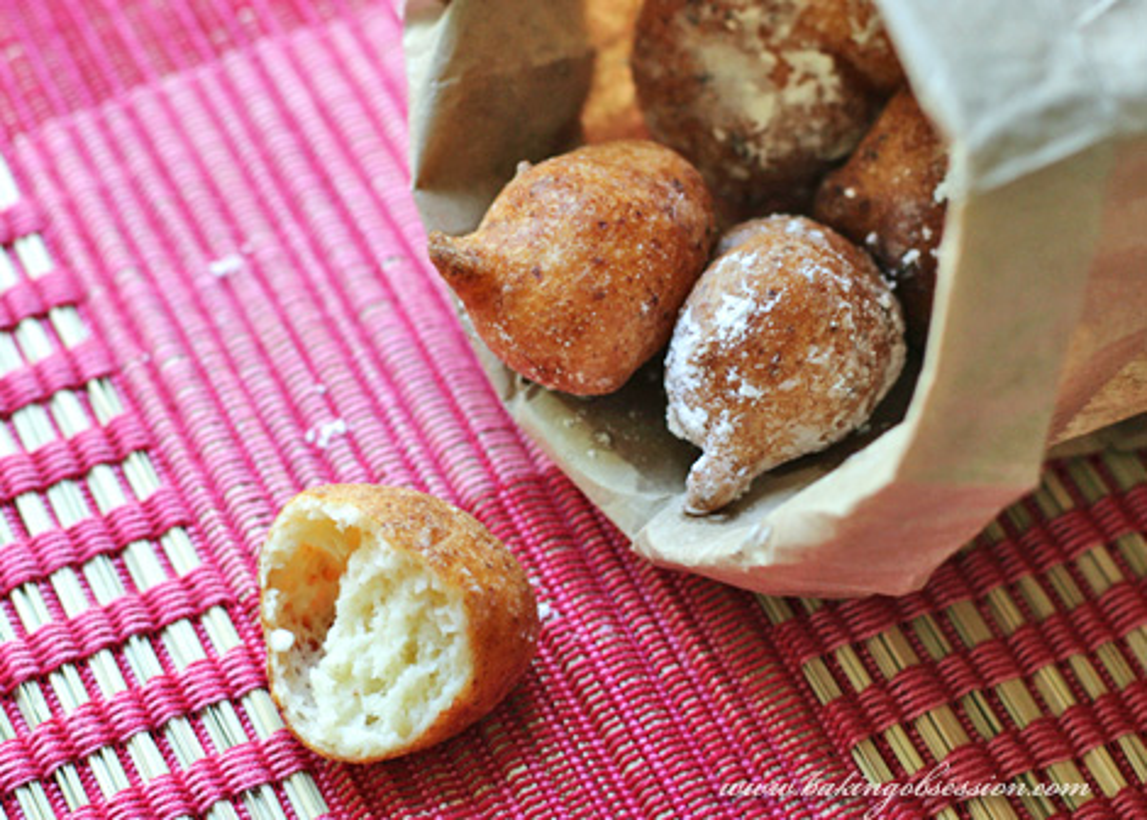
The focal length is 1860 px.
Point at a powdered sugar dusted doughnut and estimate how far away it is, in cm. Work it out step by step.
Position in the image: (777, 352)
Opposite edges: (689, 511), (843, 240)
Size in the image = sqrt((843 - 689)**2 + (511 - 240)**2) = 312 px
Actual size ~ 4.8 cm
Distance = focal length * actual size / size in the image = 1860 * 4.8 / 312 = 28.6 cm
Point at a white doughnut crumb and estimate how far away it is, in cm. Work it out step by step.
Position in the image: (359, 633)
Opposite edges: (303, 501), (403, 743)
Size in the image = sqrt((403 - 303)**2 + (743 - 501)**2) = 262 px
Actual size ~ 4.0 cm
Distance = focal length * actual size / size in the image = 1860 * 4.0 / 262 = 28.4 cm
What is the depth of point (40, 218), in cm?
34.1
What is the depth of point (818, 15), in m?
0.31
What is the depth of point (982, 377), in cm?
24.7
